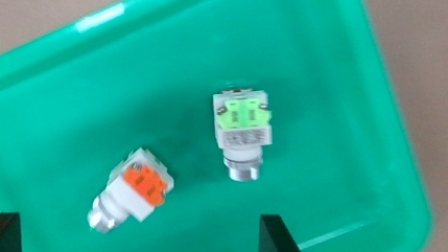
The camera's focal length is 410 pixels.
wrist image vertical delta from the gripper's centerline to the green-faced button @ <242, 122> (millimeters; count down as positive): -16
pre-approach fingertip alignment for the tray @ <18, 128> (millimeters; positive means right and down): [-104, -5]
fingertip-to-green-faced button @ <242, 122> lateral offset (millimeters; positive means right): 62
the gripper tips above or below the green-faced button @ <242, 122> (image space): below
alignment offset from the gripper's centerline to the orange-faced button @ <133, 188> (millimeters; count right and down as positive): [-14, 33]
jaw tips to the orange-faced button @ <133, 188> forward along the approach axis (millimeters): 122
